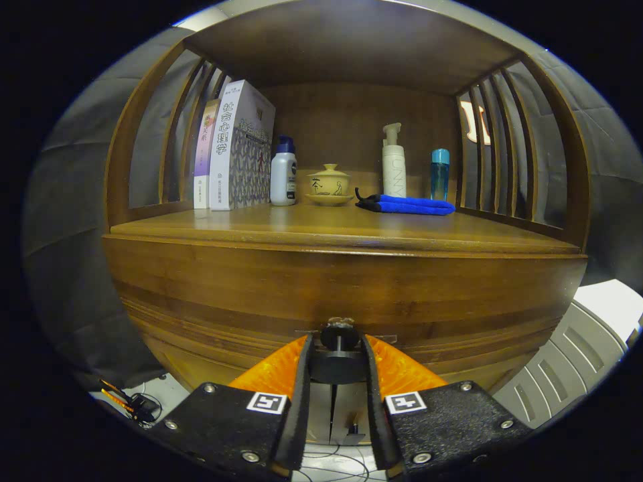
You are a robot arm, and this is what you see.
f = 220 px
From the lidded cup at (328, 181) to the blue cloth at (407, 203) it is 131 millimeters.
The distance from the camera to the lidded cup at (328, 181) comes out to 343 millimeters.
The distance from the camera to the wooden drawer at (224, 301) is 150 millimeters.
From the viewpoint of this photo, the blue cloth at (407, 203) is 302 millimeters away.
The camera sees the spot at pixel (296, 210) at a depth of 288 millimeters.
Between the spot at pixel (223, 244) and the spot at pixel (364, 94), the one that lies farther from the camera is the spot at pixel (364, 94).
